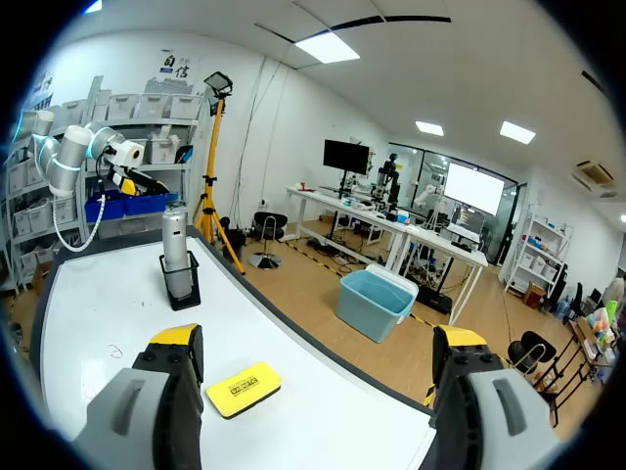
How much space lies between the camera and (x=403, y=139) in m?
5.058

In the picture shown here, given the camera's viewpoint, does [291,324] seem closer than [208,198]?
Yes

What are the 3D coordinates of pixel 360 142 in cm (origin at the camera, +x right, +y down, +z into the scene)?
(96.7, -223.0, 429.5)

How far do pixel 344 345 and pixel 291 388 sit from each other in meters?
1.196

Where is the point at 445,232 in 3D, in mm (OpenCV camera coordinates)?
(1288, -73, 1804)

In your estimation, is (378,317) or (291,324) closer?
(291,324)

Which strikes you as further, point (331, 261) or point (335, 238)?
point (335, 238)

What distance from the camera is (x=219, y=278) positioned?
1.609ft

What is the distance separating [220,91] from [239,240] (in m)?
1.474

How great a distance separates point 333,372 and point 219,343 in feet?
0.683

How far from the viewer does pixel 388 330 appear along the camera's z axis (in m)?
1.311

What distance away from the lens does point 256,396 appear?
0.214 m

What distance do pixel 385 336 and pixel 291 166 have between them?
2.761m

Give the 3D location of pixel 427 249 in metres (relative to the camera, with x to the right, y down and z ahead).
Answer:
(1.626, 0.140, 2.753)

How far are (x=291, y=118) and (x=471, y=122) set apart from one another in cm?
316.5

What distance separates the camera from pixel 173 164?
1.442 metres

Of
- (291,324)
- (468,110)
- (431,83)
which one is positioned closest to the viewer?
(291,324)

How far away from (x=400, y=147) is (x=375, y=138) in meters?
1.030

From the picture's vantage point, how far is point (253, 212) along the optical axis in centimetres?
294.2

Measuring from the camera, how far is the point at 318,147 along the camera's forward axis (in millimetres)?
3438

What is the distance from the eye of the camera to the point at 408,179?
17.259 ft

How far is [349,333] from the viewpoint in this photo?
143.8 centimetres

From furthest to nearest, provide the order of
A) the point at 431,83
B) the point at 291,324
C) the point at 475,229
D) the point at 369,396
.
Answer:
the point at 431,83
the point at 475,229
the point at 291,324
the point at 369,396
